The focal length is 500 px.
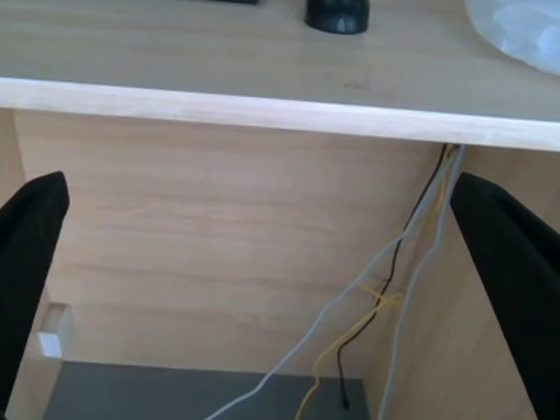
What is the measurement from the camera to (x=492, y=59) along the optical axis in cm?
38.2

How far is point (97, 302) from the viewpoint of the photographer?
3.400 ft

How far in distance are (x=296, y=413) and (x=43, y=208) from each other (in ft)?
3.699

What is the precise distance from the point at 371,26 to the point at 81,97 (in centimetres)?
25.7

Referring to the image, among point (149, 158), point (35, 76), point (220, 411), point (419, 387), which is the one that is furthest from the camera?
point (220, 411)

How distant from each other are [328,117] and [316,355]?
3.147 feet

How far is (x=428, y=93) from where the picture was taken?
316 millimetres

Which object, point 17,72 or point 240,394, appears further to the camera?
point 240,394

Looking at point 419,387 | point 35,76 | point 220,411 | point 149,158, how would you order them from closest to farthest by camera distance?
1. point 35,76
2. point 149,158
3. point 419,387
4. point 220,411

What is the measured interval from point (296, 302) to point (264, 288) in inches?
3.15

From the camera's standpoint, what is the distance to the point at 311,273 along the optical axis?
101.3 cm

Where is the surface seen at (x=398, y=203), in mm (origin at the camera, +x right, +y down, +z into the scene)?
(207, -10, 918)

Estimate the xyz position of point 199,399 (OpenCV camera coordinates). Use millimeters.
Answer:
(-189, 437, 1119)

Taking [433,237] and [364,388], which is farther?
[364,388]

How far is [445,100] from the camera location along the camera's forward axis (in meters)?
0.310

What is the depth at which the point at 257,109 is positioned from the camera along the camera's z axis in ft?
0.922

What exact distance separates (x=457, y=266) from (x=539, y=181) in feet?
0.720

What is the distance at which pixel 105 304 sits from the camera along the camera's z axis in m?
1.041

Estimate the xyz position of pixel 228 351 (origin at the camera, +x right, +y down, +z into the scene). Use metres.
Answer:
(-0.127, 0.333, 1.152)

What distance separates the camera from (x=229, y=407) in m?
1.112

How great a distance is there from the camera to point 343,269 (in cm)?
101.1

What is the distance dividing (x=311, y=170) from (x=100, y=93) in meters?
0.619

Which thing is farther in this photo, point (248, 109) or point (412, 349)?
point (412, 349)
